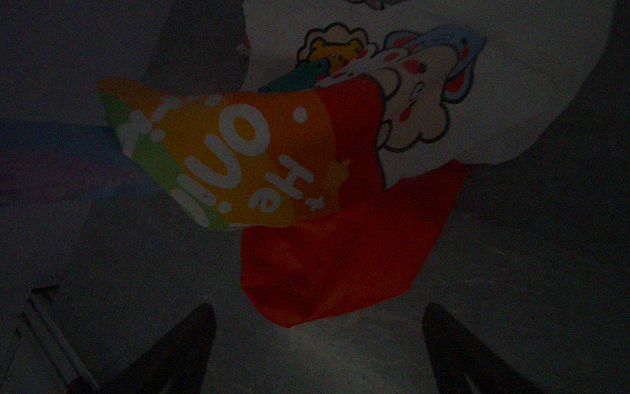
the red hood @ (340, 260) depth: 21.6 centimetres
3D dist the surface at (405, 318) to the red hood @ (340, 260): 7.6 centimetres
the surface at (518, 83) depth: 16.6 centimetres
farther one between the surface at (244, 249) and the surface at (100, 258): the surface at (100, 258)
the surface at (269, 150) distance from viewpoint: 11.6 centimetres
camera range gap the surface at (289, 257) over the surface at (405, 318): 3.1 centimetres
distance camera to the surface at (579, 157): 17.9 centimetres
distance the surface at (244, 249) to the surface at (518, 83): 28.8 centimetres
